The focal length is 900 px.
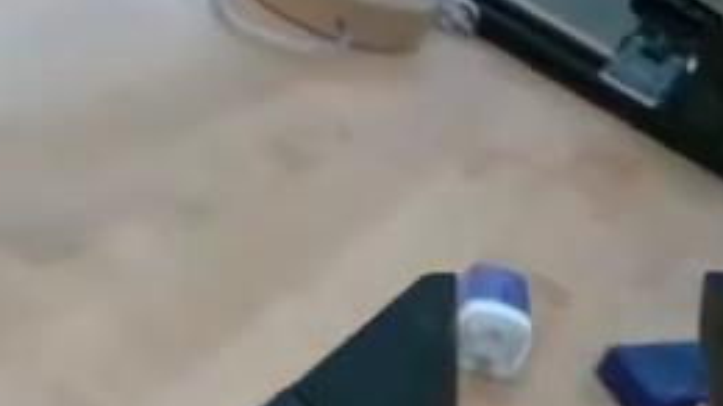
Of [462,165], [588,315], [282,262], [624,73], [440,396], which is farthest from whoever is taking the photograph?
[624,73]

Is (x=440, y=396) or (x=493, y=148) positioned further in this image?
(x=493, y=148)

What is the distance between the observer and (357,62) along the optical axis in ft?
1.863

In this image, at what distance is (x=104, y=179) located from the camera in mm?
374

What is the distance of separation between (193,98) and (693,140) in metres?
0.394

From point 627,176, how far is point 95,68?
0.336 m

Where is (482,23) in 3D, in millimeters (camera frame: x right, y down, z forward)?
(97, -143, 707)

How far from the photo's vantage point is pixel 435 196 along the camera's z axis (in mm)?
464

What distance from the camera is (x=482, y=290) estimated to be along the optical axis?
0.355 meters

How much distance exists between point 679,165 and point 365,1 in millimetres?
262

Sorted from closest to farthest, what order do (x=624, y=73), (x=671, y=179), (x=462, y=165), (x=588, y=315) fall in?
(x=588, y=315) < (x=462, y=165) < (x=671, y=179) < (x=624, y=73)

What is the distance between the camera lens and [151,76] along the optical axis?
45.6 centimetres

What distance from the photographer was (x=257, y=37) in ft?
1.776

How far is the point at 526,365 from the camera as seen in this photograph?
373 mm

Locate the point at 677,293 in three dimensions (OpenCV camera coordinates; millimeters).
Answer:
(172, 50, 477)

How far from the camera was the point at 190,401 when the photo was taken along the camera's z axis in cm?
29.5

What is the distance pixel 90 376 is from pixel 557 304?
21.7 centimetres

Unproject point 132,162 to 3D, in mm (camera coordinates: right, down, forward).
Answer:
(-93, -17, 389)

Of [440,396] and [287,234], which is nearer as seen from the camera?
[440,396]

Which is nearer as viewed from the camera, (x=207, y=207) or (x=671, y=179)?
(x=207, y=207)

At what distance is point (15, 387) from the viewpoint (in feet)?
0.907

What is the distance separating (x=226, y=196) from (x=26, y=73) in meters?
0.106

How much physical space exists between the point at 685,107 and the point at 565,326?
32.1cm
